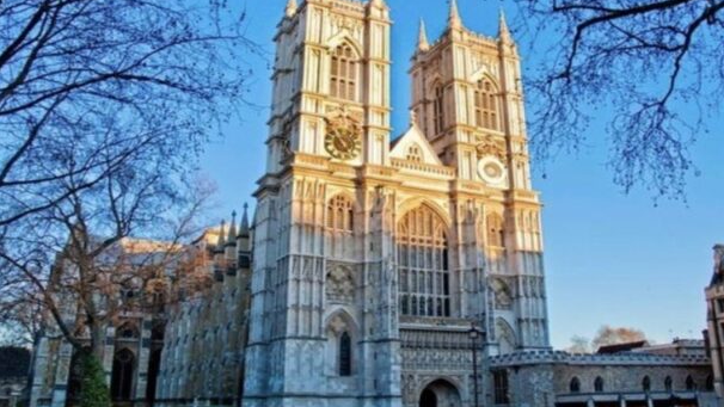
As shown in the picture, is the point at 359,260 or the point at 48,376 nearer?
the point at 359,260

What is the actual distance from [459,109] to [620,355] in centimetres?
2096

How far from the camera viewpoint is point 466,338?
41207 mm

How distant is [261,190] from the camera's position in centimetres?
4526

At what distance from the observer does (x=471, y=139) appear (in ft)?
158

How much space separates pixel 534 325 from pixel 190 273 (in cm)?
2317

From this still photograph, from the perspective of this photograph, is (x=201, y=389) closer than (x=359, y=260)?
No

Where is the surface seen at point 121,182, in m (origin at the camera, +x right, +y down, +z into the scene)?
(-4.69, -0.42, 12.85)

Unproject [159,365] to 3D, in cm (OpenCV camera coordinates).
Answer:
(-2009, 1616, 6512)

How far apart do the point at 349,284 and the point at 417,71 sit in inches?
902

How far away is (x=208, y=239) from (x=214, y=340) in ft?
83.3

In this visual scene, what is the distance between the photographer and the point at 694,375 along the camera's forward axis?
144 ft

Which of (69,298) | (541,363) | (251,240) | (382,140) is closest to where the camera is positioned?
(69,298)

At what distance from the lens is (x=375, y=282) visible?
40957 mm

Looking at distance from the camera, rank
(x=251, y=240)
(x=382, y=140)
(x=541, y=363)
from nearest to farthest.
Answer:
(x=541, y=363) < (x=382, y=140) < (x=251, y=240)

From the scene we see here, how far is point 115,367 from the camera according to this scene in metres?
62.1

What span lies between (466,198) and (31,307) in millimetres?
27521

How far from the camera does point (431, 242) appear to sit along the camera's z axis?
44.8 metres

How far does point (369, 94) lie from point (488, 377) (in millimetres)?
21081

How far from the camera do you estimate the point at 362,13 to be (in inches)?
1909

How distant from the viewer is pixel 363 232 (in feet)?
139

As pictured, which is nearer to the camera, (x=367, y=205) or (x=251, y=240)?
(x=367, y=205)

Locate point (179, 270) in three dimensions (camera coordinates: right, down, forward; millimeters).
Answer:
(-9358, 3447, 33692)
